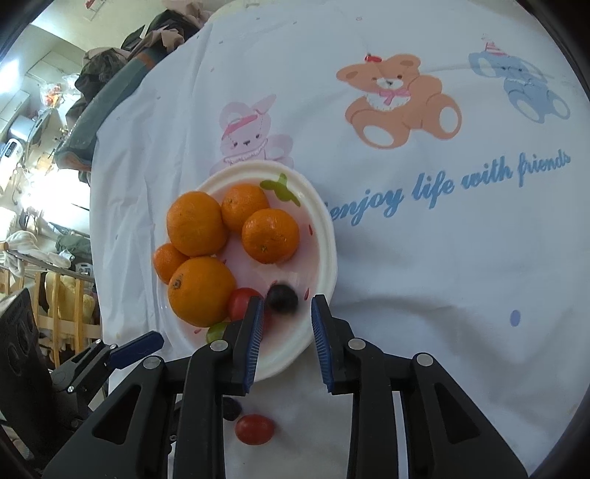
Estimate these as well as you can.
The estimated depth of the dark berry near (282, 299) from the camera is 16 cm.
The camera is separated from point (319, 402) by 13 cm.
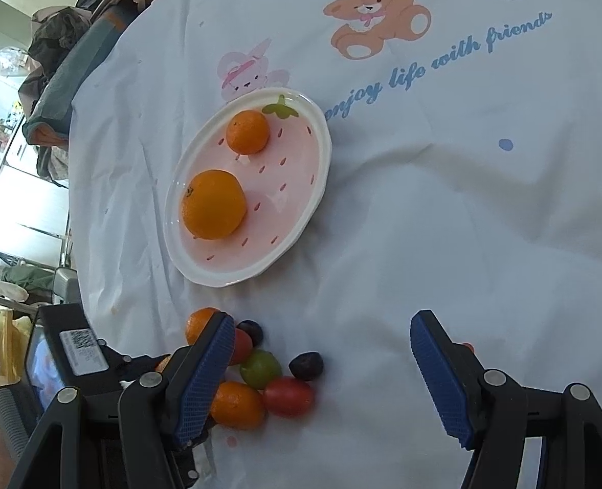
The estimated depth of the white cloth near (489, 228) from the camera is 17 cm.
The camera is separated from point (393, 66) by 23 cm.
